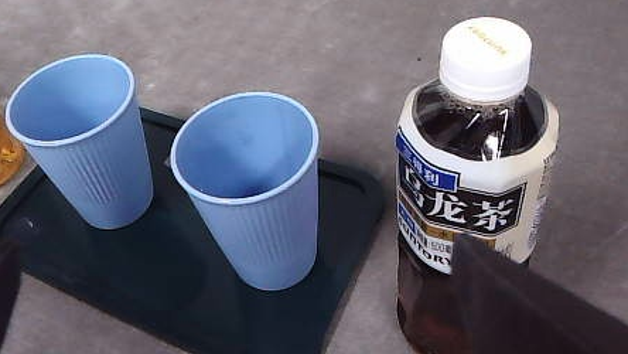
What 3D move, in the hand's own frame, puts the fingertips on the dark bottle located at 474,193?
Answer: 8.8 cm right, then 4.5 cm down, then 10.5 cm forward
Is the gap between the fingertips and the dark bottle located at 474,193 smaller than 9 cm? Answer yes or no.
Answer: no
